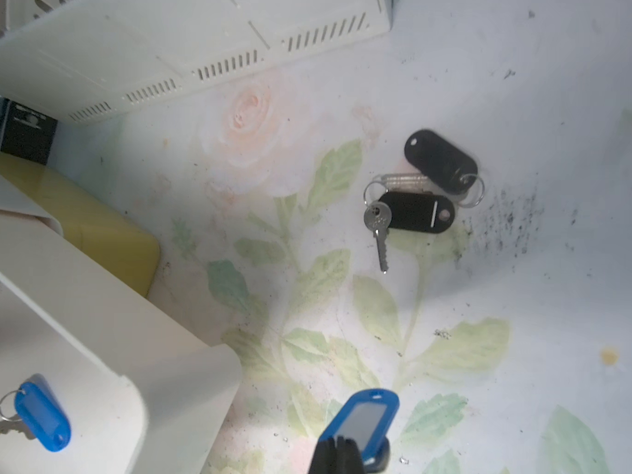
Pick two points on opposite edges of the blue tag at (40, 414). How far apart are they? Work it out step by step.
Physical size ≈ 4.9 cm
Edges: (22, 383), (62, 450)
Apparent size = √((62 - 22)² + (450 - 383)²) = 78 px
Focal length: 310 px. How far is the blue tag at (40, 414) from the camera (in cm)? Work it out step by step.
Depth = focal length × physical size / apparent size = 310 × 4.9 / 78 = 19.5 cm
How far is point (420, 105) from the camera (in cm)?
19.9
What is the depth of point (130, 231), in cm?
25.7
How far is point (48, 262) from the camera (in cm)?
16.1
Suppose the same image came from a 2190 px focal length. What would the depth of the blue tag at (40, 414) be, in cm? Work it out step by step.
Depth = focal length × physical size / apparent size = 2190 × 4.9 / 78 = 137.6 cm
